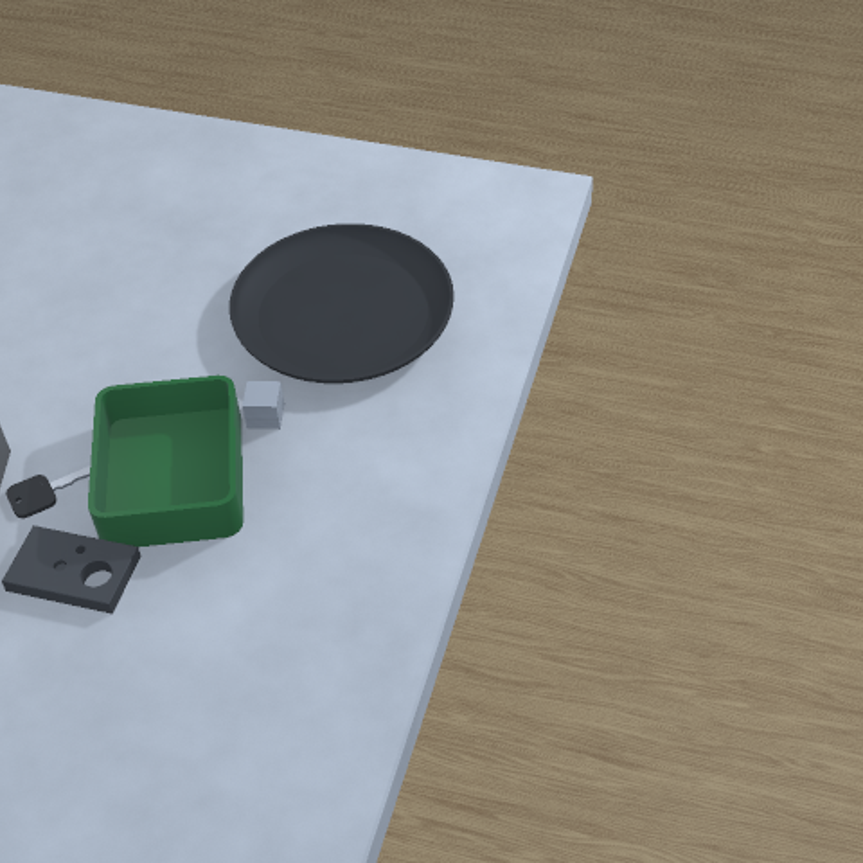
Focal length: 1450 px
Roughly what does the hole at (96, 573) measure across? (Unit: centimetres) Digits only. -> 1.9
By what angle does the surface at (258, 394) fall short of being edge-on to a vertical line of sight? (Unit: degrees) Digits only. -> 90
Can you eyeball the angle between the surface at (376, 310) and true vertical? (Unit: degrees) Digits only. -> 90
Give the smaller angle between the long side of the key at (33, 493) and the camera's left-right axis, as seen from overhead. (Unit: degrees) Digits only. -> 29
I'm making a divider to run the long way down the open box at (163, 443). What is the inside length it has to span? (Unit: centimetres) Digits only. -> 10.1
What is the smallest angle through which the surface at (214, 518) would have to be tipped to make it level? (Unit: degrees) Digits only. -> 90
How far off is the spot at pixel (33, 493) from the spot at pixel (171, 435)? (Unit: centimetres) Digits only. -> 9.4
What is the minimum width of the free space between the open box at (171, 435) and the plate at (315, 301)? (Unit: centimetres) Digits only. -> 3.3
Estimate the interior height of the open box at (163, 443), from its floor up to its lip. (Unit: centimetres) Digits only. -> 2.9
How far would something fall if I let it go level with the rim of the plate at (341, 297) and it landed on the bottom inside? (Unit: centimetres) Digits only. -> 1.4
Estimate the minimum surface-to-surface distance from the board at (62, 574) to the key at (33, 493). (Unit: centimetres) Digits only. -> 1.7
